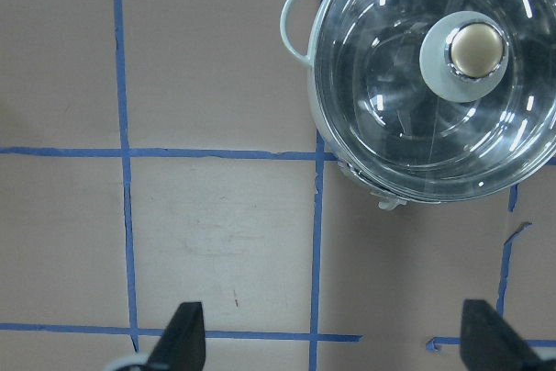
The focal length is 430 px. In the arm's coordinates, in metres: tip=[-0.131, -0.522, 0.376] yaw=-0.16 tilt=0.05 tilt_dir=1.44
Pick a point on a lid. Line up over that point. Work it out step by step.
Lid: pixel (451, 89)
Going straight down, the gripper lands at: (318, 192)
Error right in the picture ≈ 0.102 m
Error up in the picture ≈ 0.101 m
Picture right, in the arm's axes = (cos(yaw), sin(yaw)) = (cos(-0.16), sin(-0.16)) = (0.987, -0.159)
Picture up, in the arm's axes = (-sin(yaw), cos(yaw)) = (0.159, 0.987)
Move = error right · picture right + error up · picture up = 0.102 · (0.987, -0.159) + 0.101 · (0.159, 0.987) = (0.117, 0.083) m
New position = tip + move = (-0.131, -0.522) + (0.117, 0.083) = (-0.014, -0.439) m
Distance to move = √(0.117² + 0.083²) = 0.143 m
Lined up before moving (within 0.02 m)? 0.143 ≥ 0.02, so no
